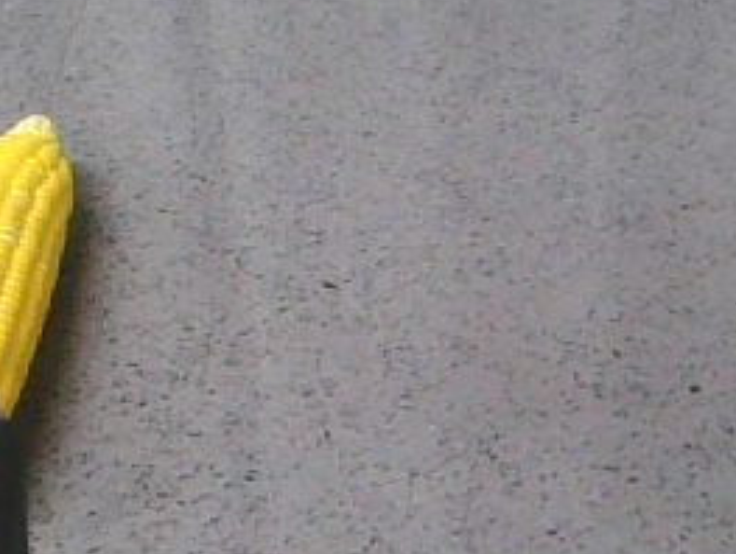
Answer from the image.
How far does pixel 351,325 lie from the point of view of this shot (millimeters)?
458

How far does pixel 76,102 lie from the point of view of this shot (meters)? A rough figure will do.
0.58

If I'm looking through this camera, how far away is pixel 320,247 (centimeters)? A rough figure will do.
49

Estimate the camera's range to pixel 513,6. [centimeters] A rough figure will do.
63

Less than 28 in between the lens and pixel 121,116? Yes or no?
yes

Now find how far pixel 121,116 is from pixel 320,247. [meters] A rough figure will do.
0.13

